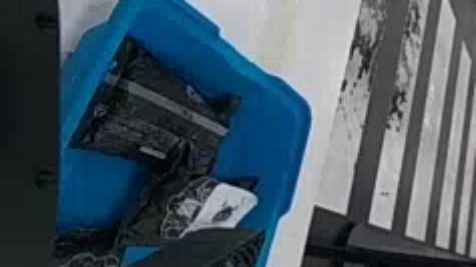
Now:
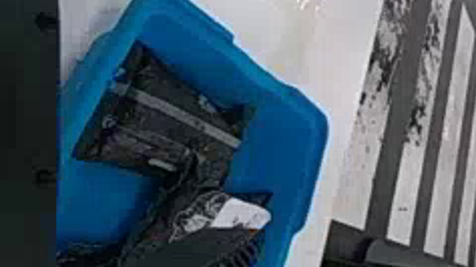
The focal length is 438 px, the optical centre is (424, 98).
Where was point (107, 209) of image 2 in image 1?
[100, 195]
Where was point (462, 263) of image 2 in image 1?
[443, 246]
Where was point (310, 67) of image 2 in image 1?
[292, 56]
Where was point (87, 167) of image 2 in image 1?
[82, 154]
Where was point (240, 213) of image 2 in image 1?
[228, 197]
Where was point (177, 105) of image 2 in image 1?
[165, 95]
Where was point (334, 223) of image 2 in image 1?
[317, 209]
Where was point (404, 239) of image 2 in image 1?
[386, 224]
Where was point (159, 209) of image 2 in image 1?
[152, 194]
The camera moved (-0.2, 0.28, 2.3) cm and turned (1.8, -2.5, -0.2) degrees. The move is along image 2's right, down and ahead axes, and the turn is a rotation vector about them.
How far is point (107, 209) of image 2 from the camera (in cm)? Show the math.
Match in image 1: (100, 195)
Lens distortion: small
Without the rotation = (100, 195) rotated by (-1.8, 2.5, 0.2) degrees = (126, 205)
Disparity in x = 126 - 107 = 19 px
Pixels from centre = 126 - 424 = -298 px
Depth = (focal length * move right - pixels from centre * move ahead) / disparity = (438 * (-0.2) - (-298) * 2.3) / 19 = (-87.6 - (-685.4)) / 19 = 597.8 / 19 = 31.5 cm
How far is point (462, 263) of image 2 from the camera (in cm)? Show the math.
Match in image 1: (443, 246)
Lens distortion: small
Without the rotation = (443, 246) rotated by (-1.8, 2.5, 0.2) degrees = (462, 262)
Disparity in y = 262 - 263 = -1 px, too small to triangulate
Depth: about 436.3 cm
